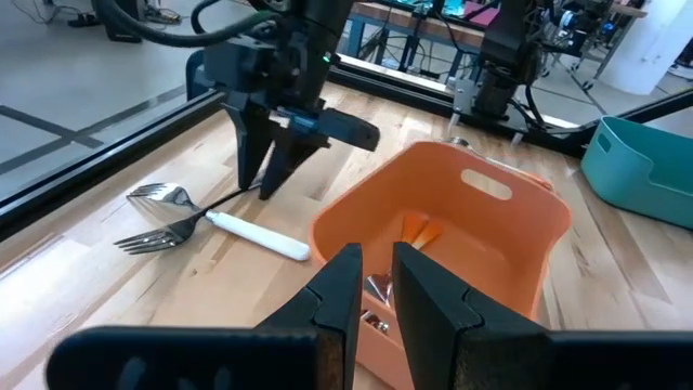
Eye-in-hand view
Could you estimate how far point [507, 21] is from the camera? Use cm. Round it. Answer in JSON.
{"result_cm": 50}

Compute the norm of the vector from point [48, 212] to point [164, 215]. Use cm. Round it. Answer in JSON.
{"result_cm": 8}

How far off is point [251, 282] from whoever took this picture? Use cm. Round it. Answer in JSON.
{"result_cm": 26}

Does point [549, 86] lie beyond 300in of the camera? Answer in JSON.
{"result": false}

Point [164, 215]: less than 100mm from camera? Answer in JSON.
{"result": false}

